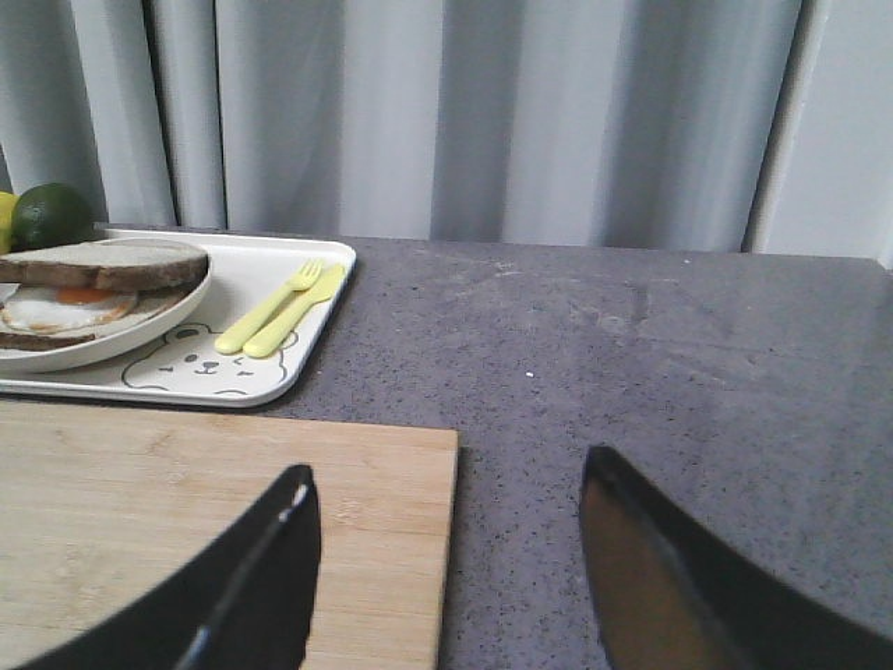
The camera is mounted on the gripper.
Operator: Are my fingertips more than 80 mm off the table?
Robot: yep
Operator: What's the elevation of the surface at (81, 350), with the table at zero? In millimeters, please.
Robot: ~27 mm
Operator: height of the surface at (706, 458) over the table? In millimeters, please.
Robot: ~0 mm
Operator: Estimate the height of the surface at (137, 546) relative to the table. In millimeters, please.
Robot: ~17 mm
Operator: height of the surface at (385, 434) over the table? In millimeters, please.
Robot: ~18 mm
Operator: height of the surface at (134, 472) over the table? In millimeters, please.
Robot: ~18 mm
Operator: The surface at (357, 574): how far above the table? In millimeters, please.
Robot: ~16 mm
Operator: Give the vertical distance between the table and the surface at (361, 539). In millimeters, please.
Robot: ~16 mm
